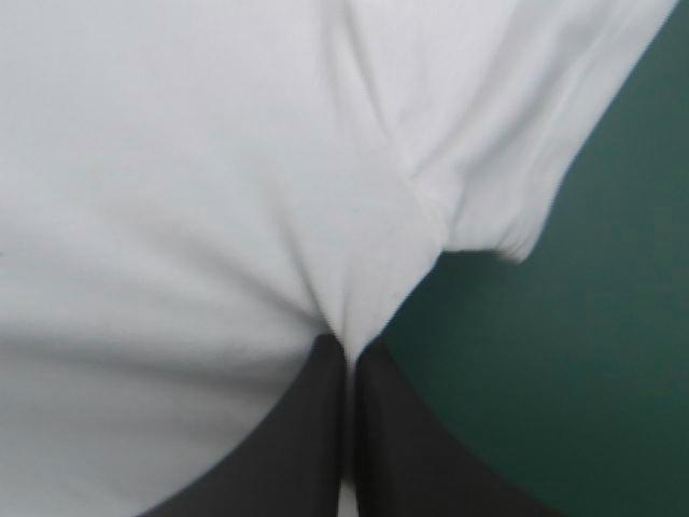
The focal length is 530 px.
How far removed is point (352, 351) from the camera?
0.357ft

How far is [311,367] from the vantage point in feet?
0.33

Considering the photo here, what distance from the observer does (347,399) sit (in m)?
0.11

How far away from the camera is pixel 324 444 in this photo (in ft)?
0.25

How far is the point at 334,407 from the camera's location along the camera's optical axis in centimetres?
9.2

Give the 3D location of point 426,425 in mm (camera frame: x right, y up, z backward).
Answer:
(13, -30, -83)

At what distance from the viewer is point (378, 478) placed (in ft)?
0.23

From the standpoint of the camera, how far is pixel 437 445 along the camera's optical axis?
0.08 meters

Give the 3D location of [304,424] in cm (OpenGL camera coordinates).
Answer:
(-0.6, -2.9, -8.2)

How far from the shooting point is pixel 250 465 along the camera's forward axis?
7.0 centimetres

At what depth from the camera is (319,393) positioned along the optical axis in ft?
0.30

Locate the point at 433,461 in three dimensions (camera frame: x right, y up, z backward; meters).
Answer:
(0.012, -0.031, -0.072)
